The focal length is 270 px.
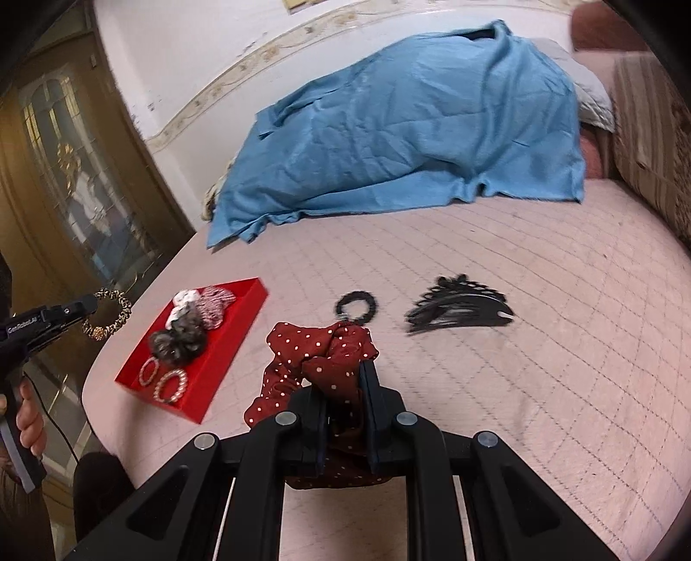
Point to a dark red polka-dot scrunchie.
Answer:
(320, 358)

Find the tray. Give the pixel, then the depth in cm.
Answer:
[251, 297], 37.4 cm

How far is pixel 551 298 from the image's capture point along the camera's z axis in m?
0.219

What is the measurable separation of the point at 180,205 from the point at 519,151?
143.0 centimetres

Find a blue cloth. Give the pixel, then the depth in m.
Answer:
[410, 129], 0.423 m

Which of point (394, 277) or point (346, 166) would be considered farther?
point (346, 166)

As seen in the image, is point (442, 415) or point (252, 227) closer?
point (442, 415)

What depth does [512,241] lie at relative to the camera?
0.304 metres

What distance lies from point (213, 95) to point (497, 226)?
112.7 cm

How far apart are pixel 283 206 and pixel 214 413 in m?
0.545

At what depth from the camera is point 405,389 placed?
8.66 inches

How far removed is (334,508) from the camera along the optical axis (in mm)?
154

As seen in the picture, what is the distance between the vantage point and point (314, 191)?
0.583 m

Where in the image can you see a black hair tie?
(356, 307)

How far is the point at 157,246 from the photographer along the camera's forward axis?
106.9 centimetres

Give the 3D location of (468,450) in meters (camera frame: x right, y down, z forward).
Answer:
(0.037, 0.045, 0.062)

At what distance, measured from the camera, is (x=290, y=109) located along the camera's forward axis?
0.691 metres

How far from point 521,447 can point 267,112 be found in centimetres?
105.7

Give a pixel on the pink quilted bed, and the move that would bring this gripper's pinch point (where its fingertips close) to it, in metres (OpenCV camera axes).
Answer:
(540, 389), offset (0.164, 0.039, 0.035)

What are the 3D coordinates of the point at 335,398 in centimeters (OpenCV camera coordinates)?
(-0.2, 3.4, 8.7)

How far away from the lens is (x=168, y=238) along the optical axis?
112.0 centimetres

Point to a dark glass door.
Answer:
(65, 172)

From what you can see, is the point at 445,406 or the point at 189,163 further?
the point at 189,163
